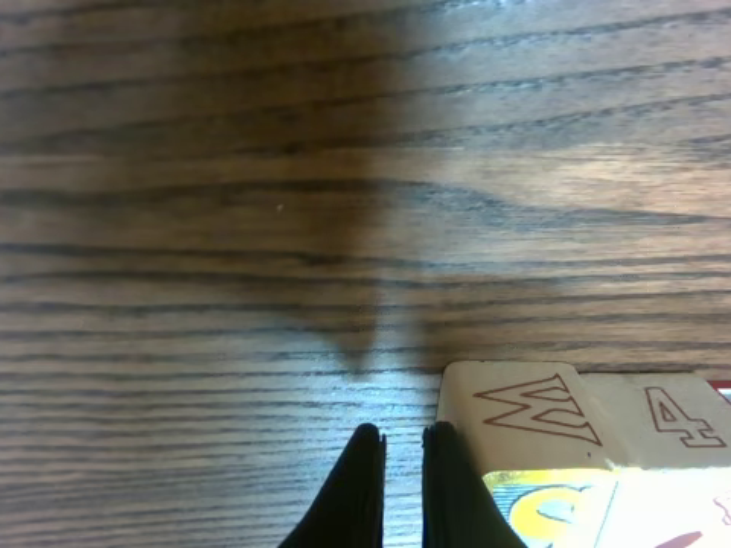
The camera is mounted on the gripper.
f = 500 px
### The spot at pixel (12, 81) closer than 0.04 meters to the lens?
No

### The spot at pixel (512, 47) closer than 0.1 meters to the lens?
Yes

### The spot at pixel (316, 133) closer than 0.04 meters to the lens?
No

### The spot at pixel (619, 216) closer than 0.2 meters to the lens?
Yes

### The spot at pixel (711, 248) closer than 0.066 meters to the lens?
No

